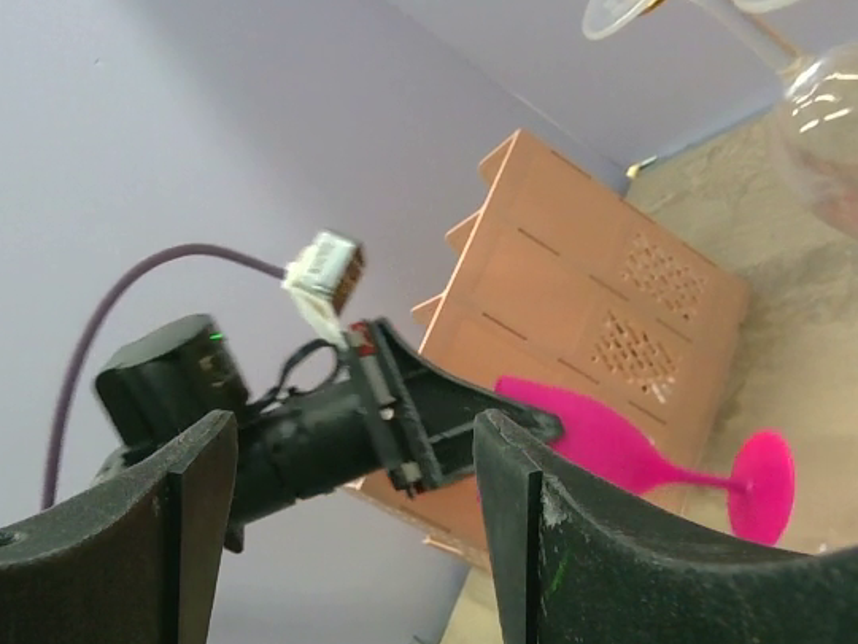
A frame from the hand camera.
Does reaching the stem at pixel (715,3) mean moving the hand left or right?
right

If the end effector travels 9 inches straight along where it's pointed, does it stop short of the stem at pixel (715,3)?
no

